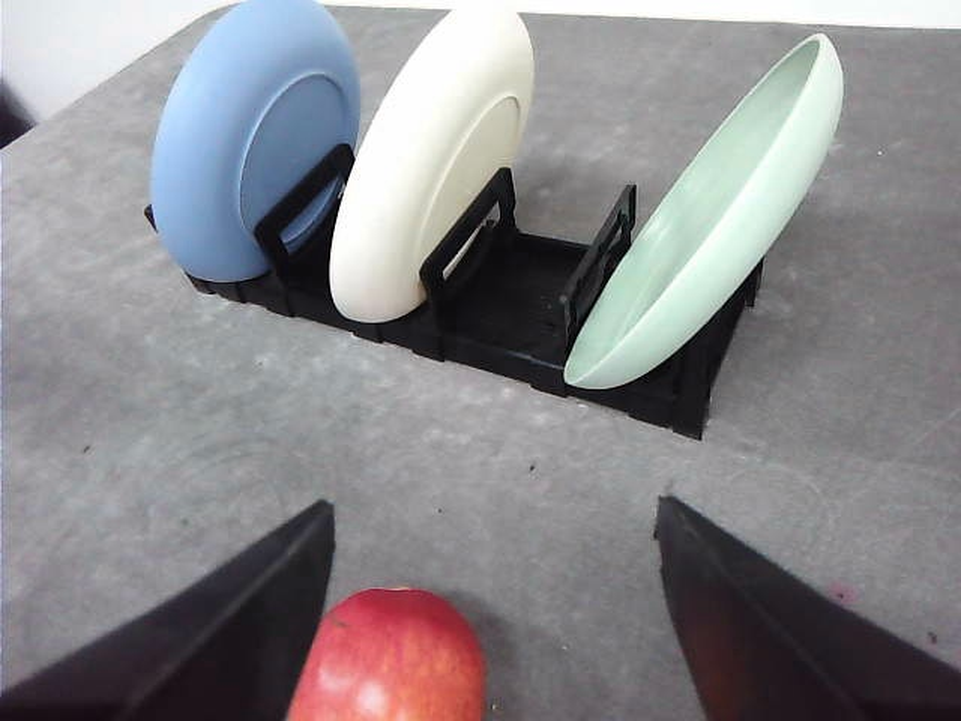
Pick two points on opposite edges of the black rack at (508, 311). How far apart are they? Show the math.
Physical span ≈ 12.9 cm
Edges: (450, 359), (506, 169)
Span in the image = √((506 − 450)² + (359 − 169)²) = 198 px
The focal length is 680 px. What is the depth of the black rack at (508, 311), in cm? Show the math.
Depth = focal length × physical span ÷ span in the image = 680 × 12.9 ÷ 198 = 44.3 cm
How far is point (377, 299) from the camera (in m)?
0.377
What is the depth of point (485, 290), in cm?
47.2
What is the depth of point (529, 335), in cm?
43.8
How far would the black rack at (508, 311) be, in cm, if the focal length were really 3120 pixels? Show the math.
Depth = focal length × physical span ÷ span in the image = 3120 × 12.9 ÷ 198 = 203.3 cm
